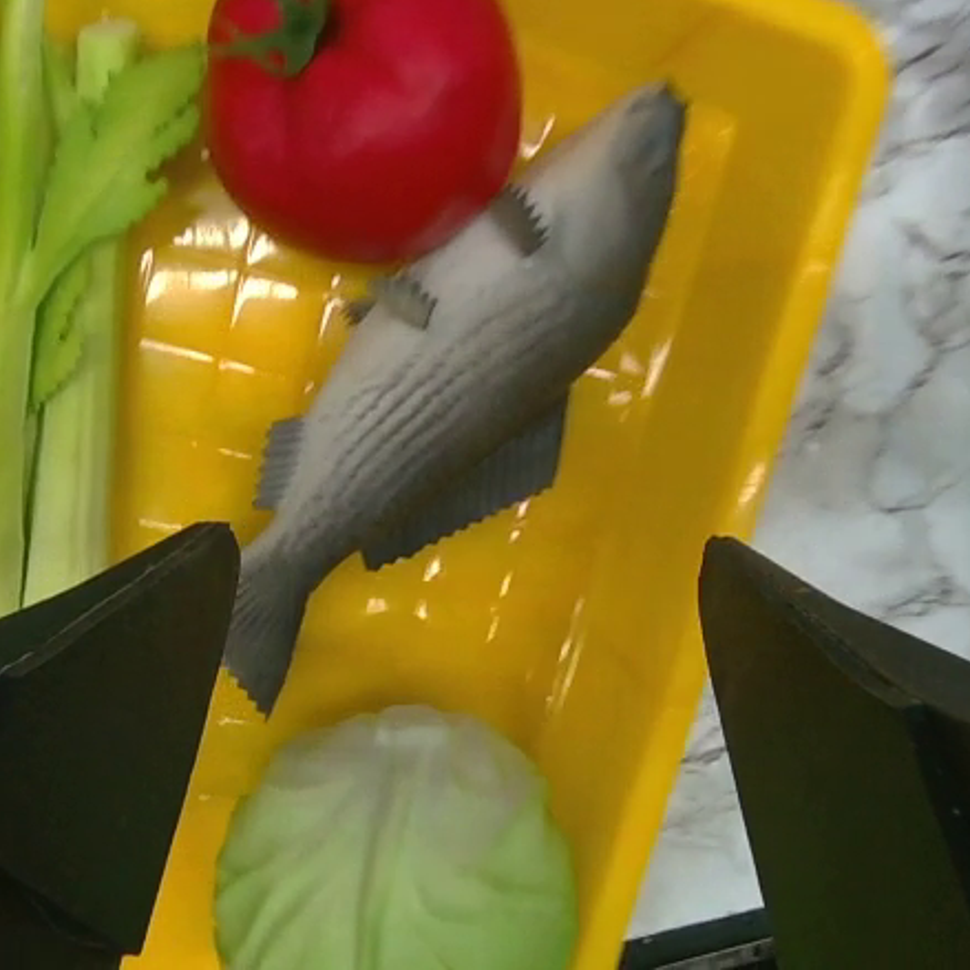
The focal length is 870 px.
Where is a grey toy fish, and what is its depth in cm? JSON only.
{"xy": [434, 423], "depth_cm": 23.7}
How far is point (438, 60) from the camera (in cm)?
18.8
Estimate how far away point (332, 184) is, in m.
0.193
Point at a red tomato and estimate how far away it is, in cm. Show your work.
Position in the image: (365, 107)
Edges: (208, 87), (520, 87)
Size in the image = 520 - 208 = 312 px
True size ≈ 7.2 cm
Distance = focal length × true size / size in the image = 870 × 7.2 / 312 = 20.1 cm
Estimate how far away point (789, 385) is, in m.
0.227
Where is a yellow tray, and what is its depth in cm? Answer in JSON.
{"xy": [546, 621], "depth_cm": 28.7}
